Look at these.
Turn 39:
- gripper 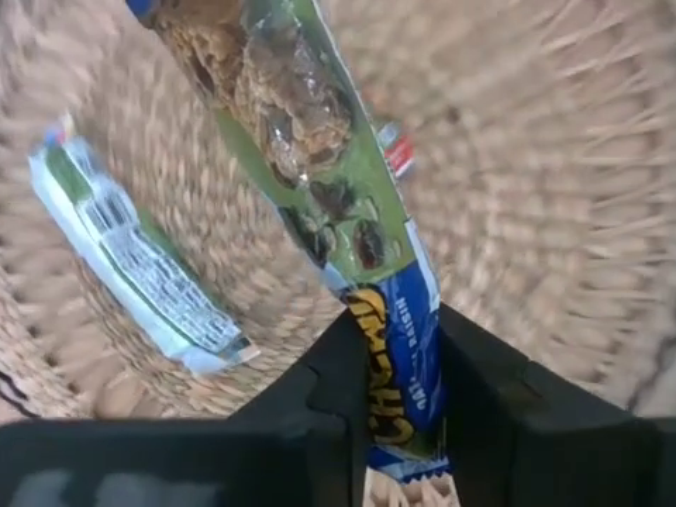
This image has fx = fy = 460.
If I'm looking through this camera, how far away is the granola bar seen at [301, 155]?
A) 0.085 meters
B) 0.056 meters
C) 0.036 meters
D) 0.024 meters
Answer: A) 0.085 meters
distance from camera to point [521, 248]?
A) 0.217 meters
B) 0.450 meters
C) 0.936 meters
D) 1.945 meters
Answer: A) 0.217 meters
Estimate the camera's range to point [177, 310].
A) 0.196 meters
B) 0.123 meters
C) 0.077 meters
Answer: A) 0.196 meters
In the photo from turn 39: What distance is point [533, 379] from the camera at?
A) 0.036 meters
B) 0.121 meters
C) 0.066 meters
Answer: C) 0.066 meters
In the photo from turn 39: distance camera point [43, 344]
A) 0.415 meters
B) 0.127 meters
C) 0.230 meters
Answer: C) 0.230 meters
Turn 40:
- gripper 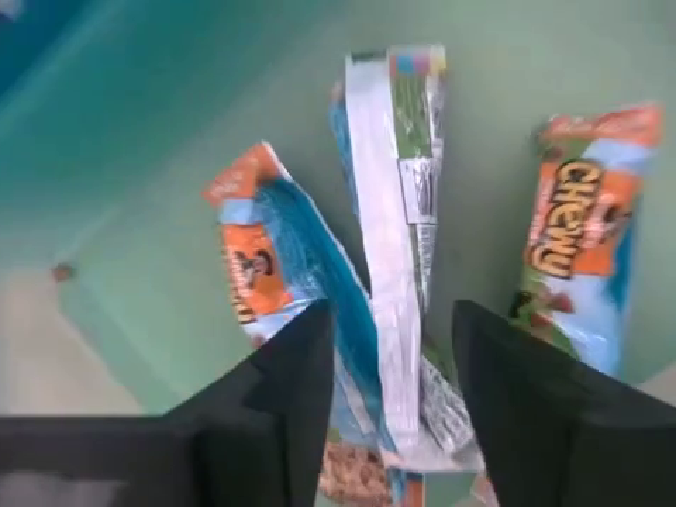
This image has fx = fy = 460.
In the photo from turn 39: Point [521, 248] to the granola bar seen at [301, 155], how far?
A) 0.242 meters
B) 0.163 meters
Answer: B) 0.163 meters
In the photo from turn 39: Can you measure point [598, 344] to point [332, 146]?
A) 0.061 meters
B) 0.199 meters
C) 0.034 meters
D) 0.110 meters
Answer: B) 0.199 meters
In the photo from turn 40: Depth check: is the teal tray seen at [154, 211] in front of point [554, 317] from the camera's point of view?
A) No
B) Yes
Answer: A) No
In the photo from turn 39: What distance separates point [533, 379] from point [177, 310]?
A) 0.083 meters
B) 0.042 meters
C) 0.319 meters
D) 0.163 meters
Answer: D) 0.163 meters
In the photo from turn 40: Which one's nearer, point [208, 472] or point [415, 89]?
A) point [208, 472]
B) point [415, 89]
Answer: A) point [208, 472]
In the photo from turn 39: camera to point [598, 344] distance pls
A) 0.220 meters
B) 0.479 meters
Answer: A) 0.220 meters
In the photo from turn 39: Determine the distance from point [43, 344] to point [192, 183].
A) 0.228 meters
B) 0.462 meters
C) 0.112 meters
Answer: C) 0.112 meters
